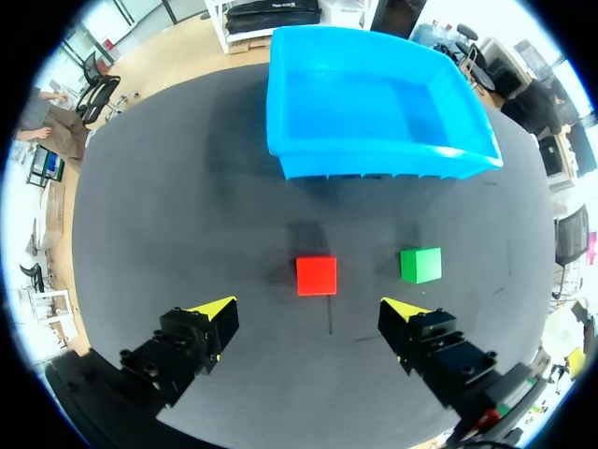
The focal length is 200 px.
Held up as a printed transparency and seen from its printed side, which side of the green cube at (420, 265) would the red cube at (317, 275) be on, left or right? left
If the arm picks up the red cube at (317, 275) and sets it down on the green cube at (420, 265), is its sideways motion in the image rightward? yes
